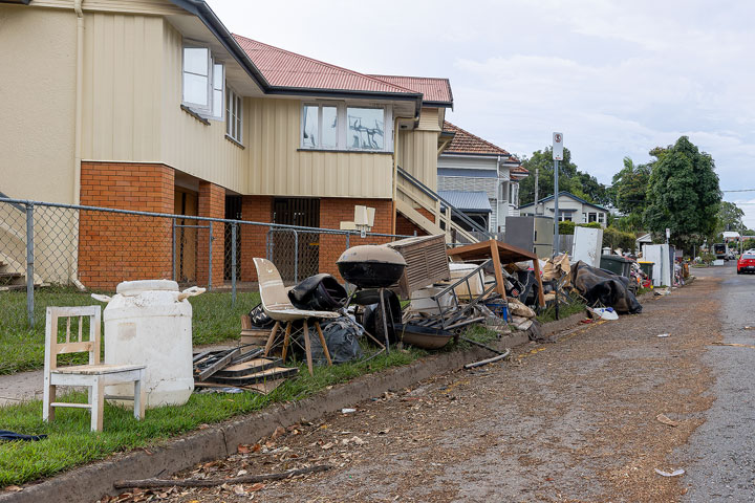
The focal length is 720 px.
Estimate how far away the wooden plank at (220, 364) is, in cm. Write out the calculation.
Edges: (194, 376), (240, 351)
Physical size ≈ 45.9 cm
Size in the image = √((240 - 194)² + (376 - 351)²) = 52 px
Distance from the camera = focal length · physical size / size in the image = 720 · 45.9 / 52 = 635.5 cm
